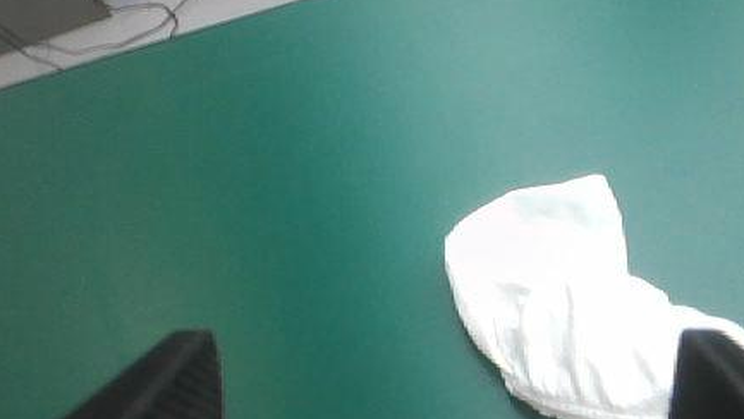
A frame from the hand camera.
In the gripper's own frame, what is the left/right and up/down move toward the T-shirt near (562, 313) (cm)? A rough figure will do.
Right by 7 cm / down by 17 cm.
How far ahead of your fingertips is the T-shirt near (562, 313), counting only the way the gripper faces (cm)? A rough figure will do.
30 cm.
